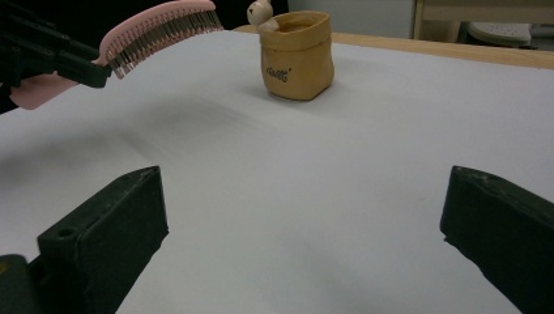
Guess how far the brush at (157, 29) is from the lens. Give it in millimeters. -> around 266 millimeters
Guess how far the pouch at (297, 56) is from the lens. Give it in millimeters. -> around 284 millimeters
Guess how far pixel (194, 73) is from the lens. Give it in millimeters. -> around 455 millimeters
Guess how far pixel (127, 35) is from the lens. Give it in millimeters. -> around 261 millimeters
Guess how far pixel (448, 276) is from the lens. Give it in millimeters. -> around 148 millimeters
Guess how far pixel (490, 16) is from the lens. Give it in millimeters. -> around 1124 millimeters
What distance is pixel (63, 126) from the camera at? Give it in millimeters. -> around 388 millimeters
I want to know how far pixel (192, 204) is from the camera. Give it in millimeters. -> around 225 millimeters
